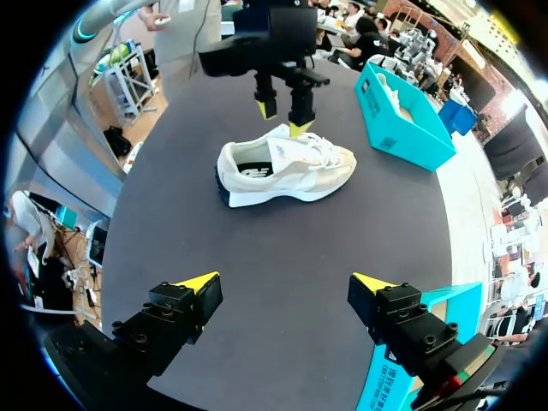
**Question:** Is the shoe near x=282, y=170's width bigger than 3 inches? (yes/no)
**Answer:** Yes.

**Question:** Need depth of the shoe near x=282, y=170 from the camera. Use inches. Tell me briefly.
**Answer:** I'd say 11.0 inches.

